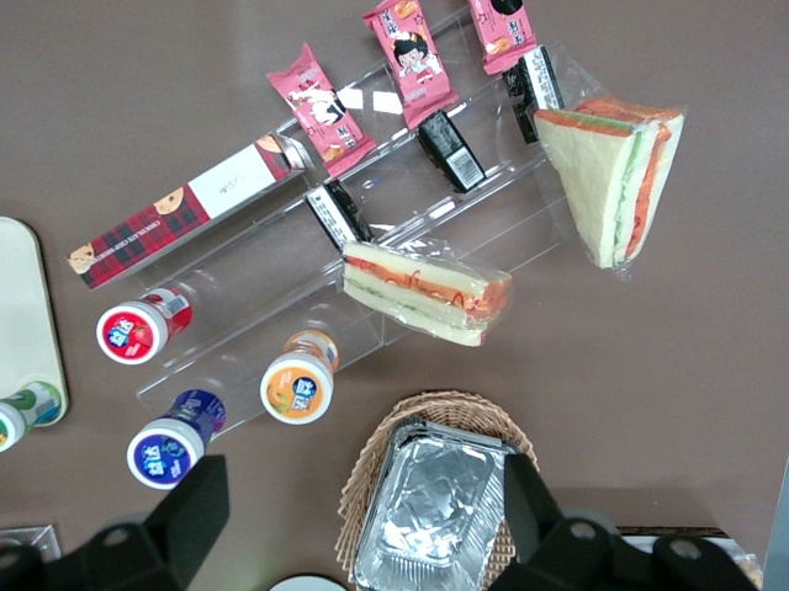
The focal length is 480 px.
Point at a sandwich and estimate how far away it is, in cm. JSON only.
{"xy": [612, 148], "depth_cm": 31.8}
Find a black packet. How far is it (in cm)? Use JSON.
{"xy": [448, 150], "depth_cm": 41.3}
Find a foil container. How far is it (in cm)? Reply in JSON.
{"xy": [434, 520], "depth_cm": 59.6}
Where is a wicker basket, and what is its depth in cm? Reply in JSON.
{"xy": [464, 411], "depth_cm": 58.2}
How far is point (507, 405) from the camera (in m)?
0.62
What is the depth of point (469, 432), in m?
0.56
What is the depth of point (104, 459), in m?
0.63
